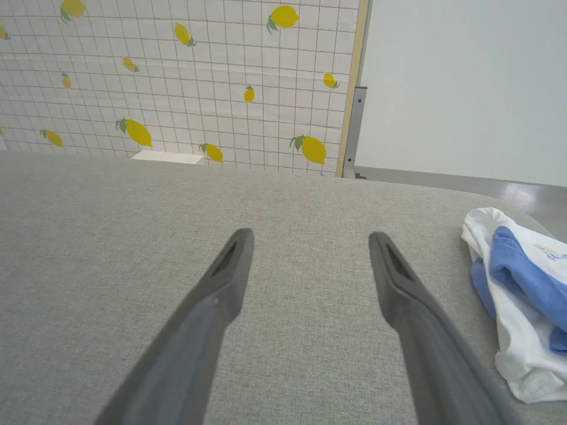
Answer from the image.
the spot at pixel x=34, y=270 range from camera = 11 inches.
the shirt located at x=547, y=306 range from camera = 8 inches.
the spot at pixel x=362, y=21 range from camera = 29 inches.
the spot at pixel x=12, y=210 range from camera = 14 inches.
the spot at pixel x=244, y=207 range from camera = 14 inches.
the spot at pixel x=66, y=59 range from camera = 36 inches.
